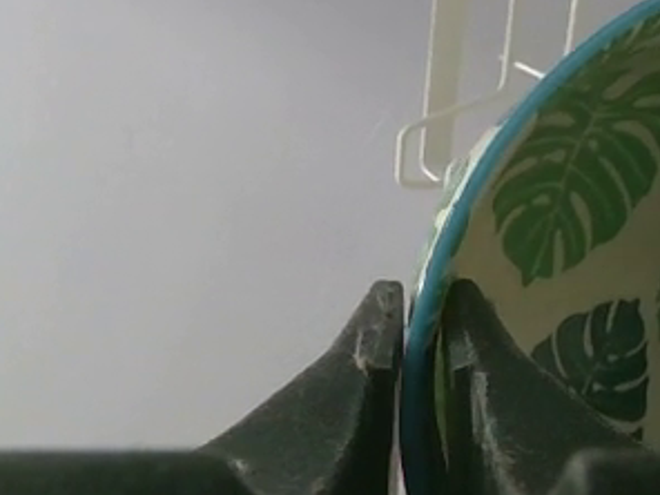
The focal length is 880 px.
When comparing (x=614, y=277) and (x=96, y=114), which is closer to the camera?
(x=614, y=277)

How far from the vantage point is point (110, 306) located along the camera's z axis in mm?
622

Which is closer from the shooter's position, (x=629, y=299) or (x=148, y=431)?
(x=629, y=299)

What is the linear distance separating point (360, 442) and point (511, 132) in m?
0.062

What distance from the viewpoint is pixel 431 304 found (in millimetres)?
126

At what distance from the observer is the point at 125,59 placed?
583 millimetres

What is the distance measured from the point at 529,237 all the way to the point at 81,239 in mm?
499

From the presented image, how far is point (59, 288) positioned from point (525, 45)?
357 millimetres

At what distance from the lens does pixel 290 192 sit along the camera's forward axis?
1.874 ft

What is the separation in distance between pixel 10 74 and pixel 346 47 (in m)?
0.233

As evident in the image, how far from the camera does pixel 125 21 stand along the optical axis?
578 millimetres

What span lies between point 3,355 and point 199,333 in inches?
5.94

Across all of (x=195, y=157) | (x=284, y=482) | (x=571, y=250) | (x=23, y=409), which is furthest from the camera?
(x=23, y=409)

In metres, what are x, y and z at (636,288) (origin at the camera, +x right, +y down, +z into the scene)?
(0.064, 0.009, 0.176)

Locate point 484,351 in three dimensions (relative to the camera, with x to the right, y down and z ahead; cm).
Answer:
(1.9, 1.3, 10.7)

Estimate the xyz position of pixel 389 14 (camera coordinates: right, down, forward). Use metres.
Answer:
(0.037, -0.143, 0.531)

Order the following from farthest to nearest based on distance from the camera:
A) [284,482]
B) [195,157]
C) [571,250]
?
1. [195,157]
2. [571,250]
3. [284,482]

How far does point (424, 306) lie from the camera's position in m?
0.126

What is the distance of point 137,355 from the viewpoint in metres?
0.623

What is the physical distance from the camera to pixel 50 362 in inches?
25.29

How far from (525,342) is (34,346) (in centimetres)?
53.7

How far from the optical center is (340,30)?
541mm
